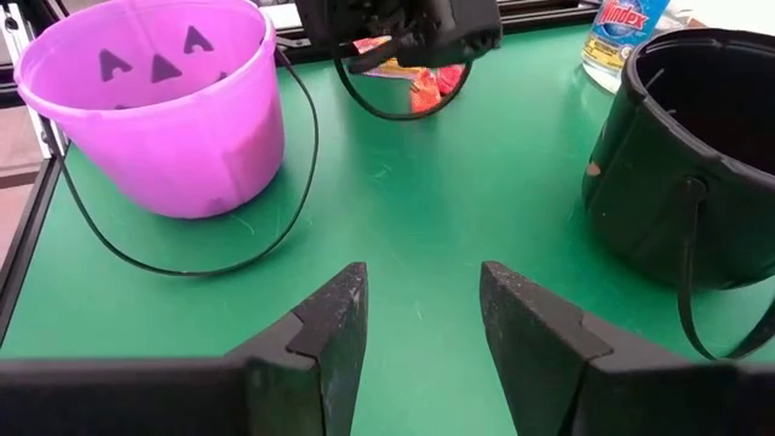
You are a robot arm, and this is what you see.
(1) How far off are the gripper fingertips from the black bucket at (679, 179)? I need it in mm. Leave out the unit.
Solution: 210
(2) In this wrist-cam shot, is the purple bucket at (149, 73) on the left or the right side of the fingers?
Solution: left
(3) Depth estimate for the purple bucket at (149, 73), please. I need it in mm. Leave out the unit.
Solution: 365
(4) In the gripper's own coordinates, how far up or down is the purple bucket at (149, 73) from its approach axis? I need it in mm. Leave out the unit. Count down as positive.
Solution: -52
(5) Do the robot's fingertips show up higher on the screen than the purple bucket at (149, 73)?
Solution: no
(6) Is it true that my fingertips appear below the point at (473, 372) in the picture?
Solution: no
